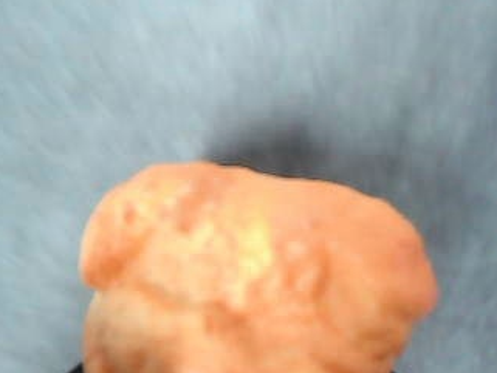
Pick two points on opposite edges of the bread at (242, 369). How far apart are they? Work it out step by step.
Real size ≈ 4.2 cm
Edges: (84, 368), (389, 371)
Size in the image = √((389 - 84)² + (371 - 368)²) = 305 px
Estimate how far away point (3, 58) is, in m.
0.153
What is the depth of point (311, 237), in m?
0.092
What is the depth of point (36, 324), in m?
0.149
